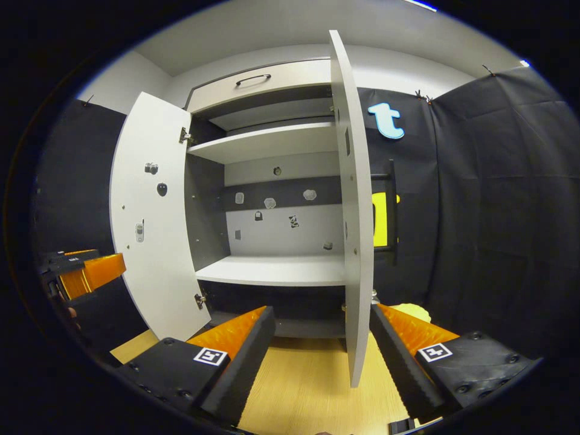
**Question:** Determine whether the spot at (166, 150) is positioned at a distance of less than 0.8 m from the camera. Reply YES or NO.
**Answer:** YES.

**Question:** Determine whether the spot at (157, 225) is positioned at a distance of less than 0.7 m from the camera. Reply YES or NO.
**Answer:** YES.

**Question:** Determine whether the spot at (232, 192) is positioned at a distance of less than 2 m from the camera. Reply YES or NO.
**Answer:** YES.

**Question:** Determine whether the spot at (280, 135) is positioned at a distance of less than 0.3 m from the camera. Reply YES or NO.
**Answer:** NO.

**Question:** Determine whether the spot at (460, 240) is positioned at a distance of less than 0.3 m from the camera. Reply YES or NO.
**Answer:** NO.

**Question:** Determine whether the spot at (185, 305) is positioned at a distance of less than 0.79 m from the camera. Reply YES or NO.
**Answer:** YES.

